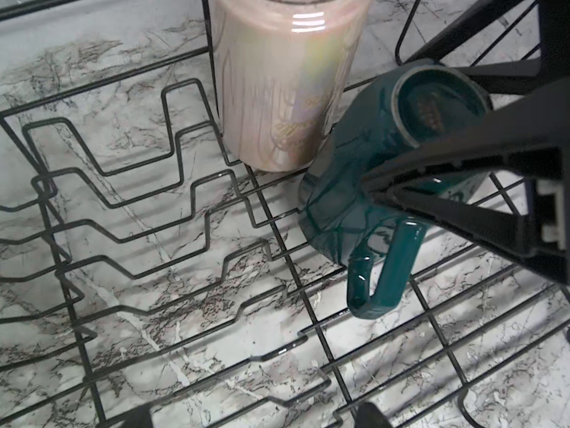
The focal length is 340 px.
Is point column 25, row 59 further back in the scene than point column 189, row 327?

yes

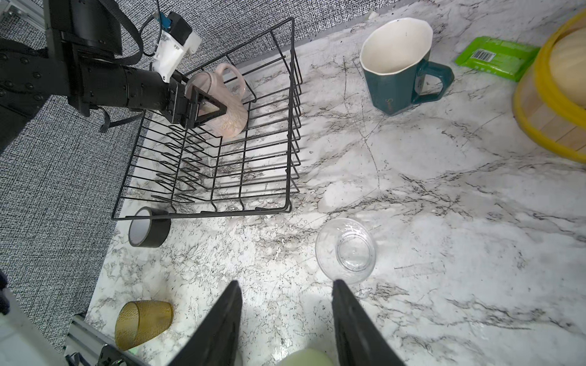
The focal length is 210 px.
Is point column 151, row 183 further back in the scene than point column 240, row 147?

yes

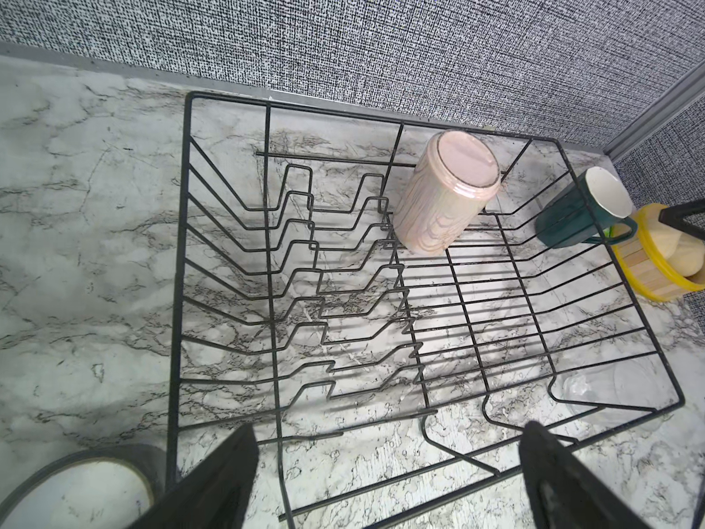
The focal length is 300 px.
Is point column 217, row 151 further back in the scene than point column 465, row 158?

yes

